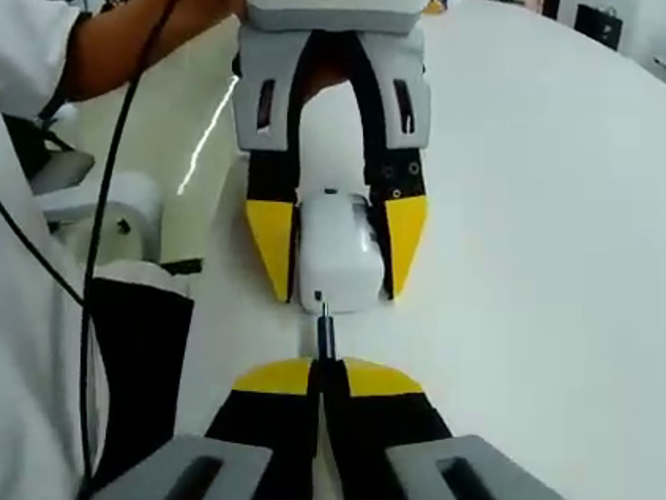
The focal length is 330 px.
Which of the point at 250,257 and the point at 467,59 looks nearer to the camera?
the point at 250,257

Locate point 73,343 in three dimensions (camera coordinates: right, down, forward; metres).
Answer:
(-0.231, 0.091, 0.225)

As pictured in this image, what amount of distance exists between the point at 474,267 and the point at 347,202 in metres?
0.079

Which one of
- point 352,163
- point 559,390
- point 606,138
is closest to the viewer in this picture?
point 559,390

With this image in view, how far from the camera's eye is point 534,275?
0.166 m

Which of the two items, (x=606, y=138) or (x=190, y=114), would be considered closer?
(x=606, y=138)

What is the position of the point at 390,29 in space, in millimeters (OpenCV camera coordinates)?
(27, -99, 125)

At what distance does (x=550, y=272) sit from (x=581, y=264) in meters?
0.029

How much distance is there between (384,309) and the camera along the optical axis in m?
0.158

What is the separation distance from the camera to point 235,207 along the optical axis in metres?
0.209

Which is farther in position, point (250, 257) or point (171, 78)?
point (171, 78)

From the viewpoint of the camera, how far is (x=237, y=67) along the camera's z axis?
134mm

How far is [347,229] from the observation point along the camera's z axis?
147 mm

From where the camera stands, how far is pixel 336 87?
33.5cm

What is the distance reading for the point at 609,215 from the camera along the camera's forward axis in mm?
194

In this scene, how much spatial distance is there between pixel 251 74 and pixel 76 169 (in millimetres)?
1031

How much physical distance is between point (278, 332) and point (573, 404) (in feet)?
0.485

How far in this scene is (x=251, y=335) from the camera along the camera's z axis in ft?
0.496

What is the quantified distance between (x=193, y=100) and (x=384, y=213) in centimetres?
238.3

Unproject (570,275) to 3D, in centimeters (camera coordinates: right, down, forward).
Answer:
(14.2, 1.9, 16.3)

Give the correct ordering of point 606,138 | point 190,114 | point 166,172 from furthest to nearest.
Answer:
1. point 190,114
2. point 166,172
3. point 606,138

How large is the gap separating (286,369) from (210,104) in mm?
2250

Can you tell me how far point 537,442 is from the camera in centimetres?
10.8
